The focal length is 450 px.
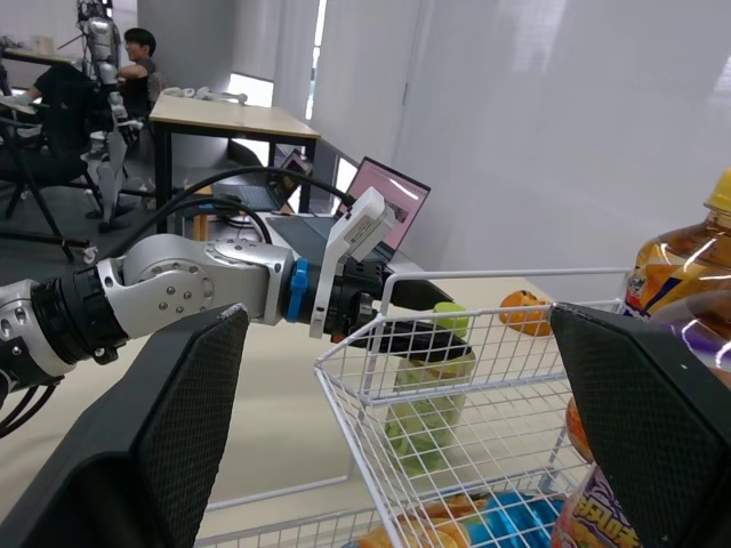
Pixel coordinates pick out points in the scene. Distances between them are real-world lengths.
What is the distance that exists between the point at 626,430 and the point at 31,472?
437 mm

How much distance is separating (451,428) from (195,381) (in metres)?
0.340

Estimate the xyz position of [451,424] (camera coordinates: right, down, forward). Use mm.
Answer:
(74, 129, 387)

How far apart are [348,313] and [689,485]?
279mm

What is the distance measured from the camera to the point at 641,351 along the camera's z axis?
7.2 cm

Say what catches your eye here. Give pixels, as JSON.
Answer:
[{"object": "grey floor", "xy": [121, 235]}, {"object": "black chair", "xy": [57, 150]}]

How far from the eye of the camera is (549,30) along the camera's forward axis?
925 millimetres

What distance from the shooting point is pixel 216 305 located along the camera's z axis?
310mm

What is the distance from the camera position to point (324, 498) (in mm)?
360

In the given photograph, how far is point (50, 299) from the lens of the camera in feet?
0.938

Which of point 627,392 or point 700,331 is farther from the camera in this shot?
point 700,331

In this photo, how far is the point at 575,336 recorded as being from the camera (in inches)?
3.69

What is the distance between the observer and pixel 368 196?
31.6 cm

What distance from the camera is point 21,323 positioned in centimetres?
27.8

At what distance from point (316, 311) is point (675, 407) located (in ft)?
0.908

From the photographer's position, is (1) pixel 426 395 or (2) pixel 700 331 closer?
(2) pixel 700 331

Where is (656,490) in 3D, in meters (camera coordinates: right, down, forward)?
(0.045, 0.033, 0.069)

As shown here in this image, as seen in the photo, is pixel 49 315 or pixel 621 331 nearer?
pixel 621 331
